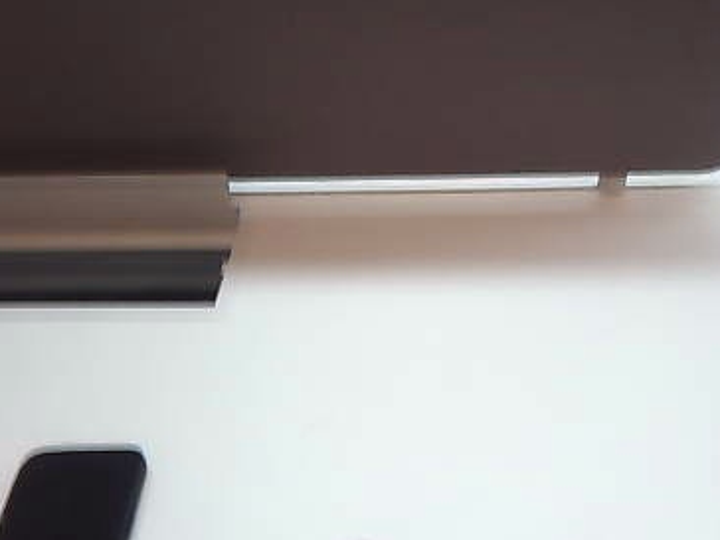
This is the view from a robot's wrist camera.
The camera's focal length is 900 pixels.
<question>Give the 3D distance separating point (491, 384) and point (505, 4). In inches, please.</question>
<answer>10.8 inches</answer>
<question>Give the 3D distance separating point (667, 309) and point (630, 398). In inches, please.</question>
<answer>3.8 inches</answer>
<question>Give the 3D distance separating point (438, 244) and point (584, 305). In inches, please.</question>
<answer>5.4 inches</answer>
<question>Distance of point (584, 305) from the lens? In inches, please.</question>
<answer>26.7 inches</answer>
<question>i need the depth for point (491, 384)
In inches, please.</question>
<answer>24.8 inches</answer>
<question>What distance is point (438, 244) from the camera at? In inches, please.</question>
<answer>29.5 inches</answer>
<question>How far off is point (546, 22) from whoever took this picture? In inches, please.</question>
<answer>25.9 inches</answer>
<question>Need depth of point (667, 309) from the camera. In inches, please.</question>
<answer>26.3 inches</answer>
